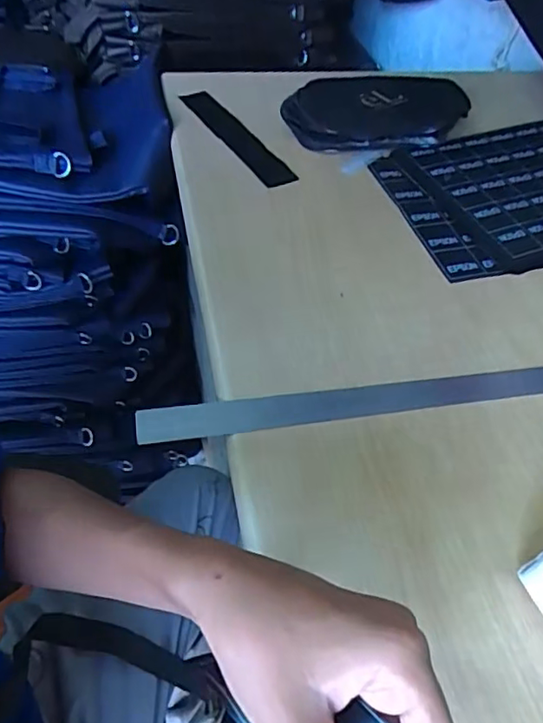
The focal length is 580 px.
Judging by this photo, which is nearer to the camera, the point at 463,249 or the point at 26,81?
the point at 463,249

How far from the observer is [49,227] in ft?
2.220

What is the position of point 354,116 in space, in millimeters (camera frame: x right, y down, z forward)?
(98, -289, 681)

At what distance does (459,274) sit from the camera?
0.557 meters

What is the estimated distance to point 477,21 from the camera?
3.465 feet

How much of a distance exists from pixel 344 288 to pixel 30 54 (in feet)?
3.094

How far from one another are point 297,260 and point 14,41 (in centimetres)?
99.9

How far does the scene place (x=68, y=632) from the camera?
524 millimetres

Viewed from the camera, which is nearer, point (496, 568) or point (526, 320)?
point (496, 568)

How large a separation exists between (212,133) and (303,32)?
452 millimetres

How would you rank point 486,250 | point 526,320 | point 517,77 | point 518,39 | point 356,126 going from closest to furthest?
point 526,320 → point 486,250 → point 356,126 → point 517,77 → point 518,39

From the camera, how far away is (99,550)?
29.4 cm

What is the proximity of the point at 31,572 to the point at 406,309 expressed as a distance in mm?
362

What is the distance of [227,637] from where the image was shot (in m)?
0.224

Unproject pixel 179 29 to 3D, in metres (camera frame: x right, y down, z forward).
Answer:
(-0.147, -0.532, 0.926)

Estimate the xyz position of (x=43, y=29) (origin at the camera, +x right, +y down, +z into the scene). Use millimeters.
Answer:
(-460, -670, 1165)

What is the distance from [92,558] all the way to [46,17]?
122.8 cm

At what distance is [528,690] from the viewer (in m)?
0.330

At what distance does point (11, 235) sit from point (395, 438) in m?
0.510

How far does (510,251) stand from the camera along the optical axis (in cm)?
57.9

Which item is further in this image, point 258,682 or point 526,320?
point 526,320

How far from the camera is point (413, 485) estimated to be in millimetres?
408

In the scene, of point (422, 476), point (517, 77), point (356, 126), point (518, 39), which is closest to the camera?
point (422, 476)
